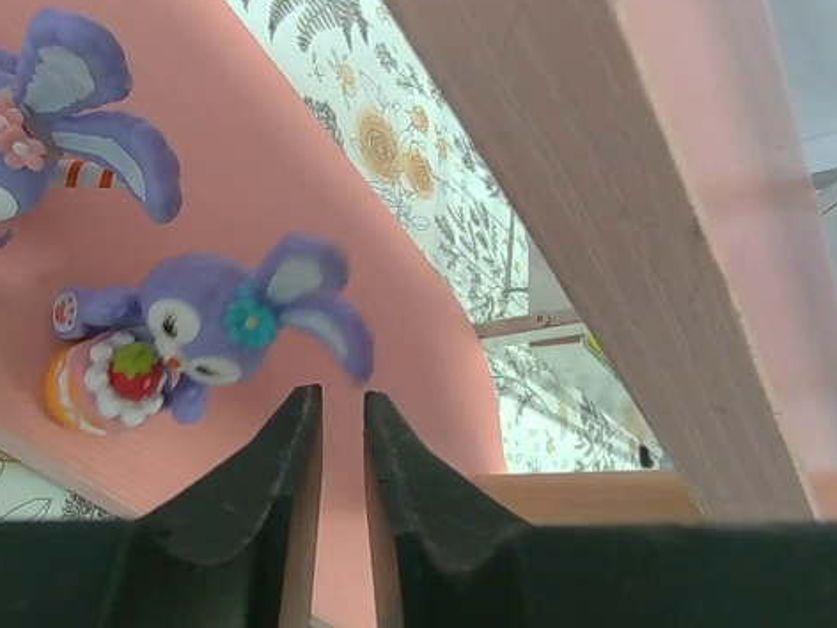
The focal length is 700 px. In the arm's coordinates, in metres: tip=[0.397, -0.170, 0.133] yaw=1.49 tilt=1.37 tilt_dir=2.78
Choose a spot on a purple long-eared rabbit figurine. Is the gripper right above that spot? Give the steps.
Purple long-eared rabbit figurine: pixel (210, 311)
Spot straight below the gripper: (108, 443)
Gap right in the picture: about -0.013 m, after correcting for the viewing angle (in raw pixels, the point is right of the landing spot)
Gap up in the picture: about 0.024 m
Picture right, in the arm's axes = (cos(yaw), sin(yaw)) = (cos(1.49), sin(1.49)) = (0.081, 0.997)
Picture up, in the arm's axes = (-sin(yaw), cos(yaw)) = (-0.997, 0.081)
Move = gap right * picture right + gap up * picture up = -0.013 * (0.081, 0.997) + 0.024 * (-0.997, 0.081) = (-0.025, -0.011) m
New position = tip + move = (0.397, -0.170) + (-0.025, -0.011) = (0.372, -0.181) m
Length of the move = sqrt((-0.025)^2 + (-0.011)^2) = 0.027 m
Lined up (within 0.02 m)? 0.027 >= 0.02, so no
